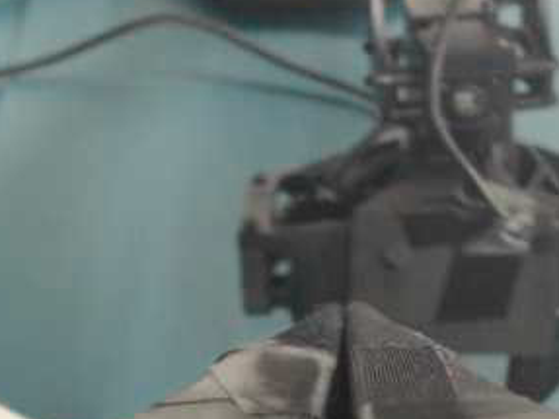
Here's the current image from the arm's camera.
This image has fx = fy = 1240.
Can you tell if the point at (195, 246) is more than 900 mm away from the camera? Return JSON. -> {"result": false}
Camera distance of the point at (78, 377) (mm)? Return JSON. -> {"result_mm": 513}
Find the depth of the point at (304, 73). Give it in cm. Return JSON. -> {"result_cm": 65.8}
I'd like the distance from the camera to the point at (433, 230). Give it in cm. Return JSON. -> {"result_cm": 33.4}
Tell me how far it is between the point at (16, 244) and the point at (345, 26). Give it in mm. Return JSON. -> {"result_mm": 228}
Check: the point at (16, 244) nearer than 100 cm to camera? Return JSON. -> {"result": true}
